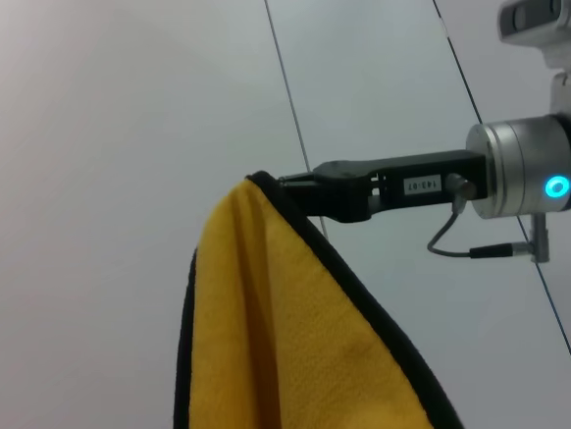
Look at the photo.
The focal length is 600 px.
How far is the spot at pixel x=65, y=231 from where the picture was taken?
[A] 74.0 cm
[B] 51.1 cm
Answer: [B]
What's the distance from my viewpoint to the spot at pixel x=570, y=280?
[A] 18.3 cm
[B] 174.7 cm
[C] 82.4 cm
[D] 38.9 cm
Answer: [C]
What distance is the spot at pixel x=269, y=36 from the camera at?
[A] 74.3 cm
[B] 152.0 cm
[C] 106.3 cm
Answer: [A]
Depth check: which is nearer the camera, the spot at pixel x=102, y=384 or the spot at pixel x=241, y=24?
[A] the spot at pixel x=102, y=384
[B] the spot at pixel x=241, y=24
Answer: [A]
